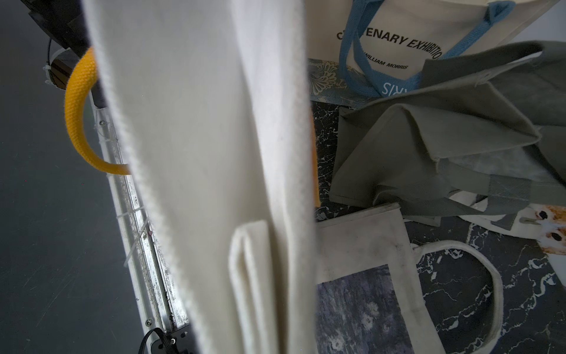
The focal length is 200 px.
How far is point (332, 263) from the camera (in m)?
0.359
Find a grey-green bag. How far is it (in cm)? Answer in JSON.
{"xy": [472, 133], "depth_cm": 21.3}
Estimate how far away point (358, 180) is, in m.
0.375
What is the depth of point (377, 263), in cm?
36.5
